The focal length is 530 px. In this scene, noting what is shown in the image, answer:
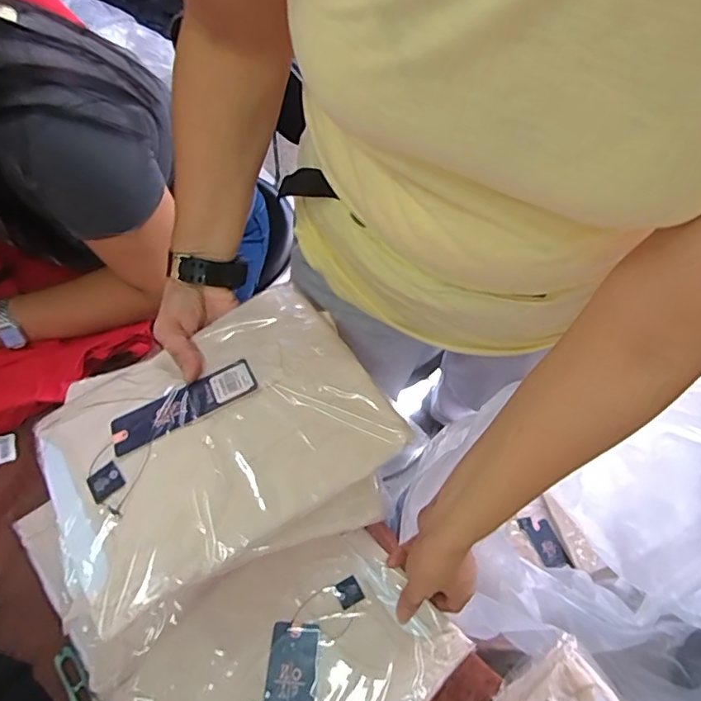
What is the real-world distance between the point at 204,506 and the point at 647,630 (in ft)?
2.123

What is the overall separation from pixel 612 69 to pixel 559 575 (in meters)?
0.881

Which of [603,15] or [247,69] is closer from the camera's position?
[603,15]

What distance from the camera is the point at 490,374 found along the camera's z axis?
68.5 centimetres

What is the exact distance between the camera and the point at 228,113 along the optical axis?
41.4 cm

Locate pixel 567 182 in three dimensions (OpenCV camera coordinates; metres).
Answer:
(0.107, -0.082, 0.258)

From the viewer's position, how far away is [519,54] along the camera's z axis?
0.218 metres

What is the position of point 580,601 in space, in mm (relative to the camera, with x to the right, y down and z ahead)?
(332, 363, 748)

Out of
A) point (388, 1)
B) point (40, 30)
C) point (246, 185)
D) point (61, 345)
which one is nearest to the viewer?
point (388, 1)

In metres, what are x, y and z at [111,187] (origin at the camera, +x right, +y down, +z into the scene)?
(-0.257, -0.175, 0.588)

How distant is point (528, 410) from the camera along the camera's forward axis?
1.266ft

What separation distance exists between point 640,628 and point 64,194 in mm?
875

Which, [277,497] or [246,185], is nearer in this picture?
[277,497]

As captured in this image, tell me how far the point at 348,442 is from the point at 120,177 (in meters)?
0.396

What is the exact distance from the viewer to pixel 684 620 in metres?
0.703

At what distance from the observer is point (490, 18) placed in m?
0.211

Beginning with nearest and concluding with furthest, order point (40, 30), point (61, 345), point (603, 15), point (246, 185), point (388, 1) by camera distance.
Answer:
point (603, 15) < point (388, 1) < point (246, 185) < point (40, 30) < point (61, 345)

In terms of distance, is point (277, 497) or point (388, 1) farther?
point (277, 497)

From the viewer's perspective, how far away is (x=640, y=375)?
330 millimetres

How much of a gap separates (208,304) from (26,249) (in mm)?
323

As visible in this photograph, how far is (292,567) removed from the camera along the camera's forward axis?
0.539 meters

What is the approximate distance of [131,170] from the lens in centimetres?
59.6

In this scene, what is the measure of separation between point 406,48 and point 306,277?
0.353m
